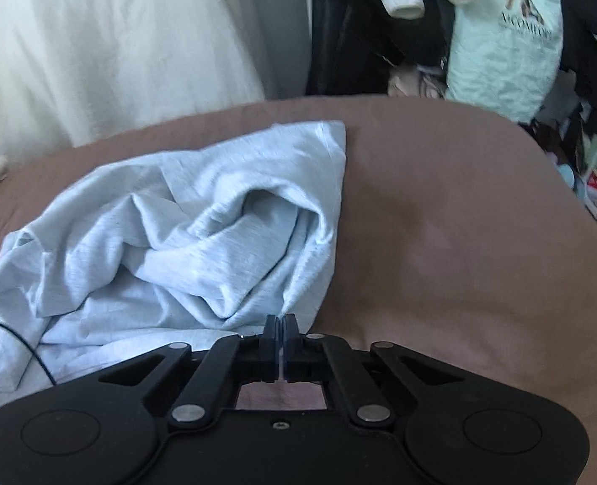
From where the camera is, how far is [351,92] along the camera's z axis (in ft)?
2.418

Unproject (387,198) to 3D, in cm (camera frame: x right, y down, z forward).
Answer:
(9.0, -4.5, 31.0)

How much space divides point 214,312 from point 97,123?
66.5cm

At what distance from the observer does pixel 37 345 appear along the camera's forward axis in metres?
0.196

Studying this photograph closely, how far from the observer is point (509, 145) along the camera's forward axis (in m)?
0.377

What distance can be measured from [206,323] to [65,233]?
0.158 m

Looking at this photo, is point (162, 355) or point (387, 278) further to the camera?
point (387, 278)

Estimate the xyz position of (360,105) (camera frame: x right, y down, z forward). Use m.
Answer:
(0.096, -0.211, 0.446)

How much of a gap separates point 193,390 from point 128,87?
2.408ft

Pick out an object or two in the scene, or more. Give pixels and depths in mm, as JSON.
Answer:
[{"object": "mint bag", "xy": [503, 35], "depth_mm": 511}]

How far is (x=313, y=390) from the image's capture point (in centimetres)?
18.7

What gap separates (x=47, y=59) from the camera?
0.470 m

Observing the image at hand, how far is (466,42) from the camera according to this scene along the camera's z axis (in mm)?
563

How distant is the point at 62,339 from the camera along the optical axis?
7.85 inches

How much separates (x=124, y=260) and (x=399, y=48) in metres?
0.814

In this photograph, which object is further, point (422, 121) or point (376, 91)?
point (376, 91)

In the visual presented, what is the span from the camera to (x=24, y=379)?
170 mm
